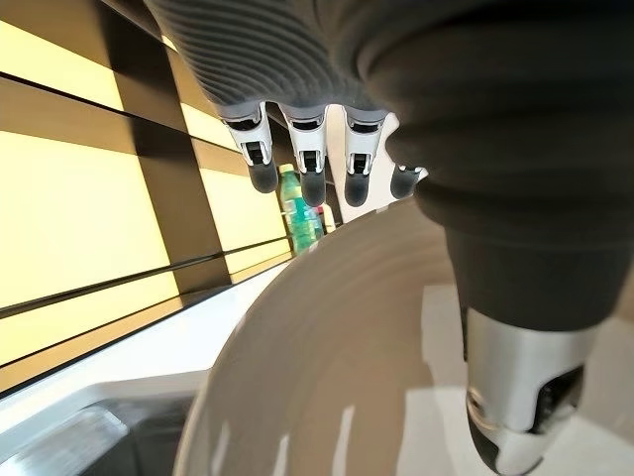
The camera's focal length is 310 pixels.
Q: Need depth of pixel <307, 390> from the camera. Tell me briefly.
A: Pixel <307, 390> sits about 13.0 cm away.
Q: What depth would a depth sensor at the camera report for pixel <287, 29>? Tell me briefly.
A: I'd estimate 6.8 cm.
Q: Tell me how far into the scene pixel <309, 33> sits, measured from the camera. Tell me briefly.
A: Depth: 6.8 cm.
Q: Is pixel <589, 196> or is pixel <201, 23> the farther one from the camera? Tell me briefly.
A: The farther one is pixel <201, 23>.
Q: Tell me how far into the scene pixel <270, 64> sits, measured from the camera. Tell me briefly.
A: About 8.0 cm from the camera.
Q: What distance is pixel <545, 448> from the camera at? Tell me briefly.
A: The camera is 7.8 cm from pixel <545, 448>.
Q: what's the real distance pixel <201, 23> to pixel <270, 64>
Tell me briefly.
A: That's roughly 1.8 cm.
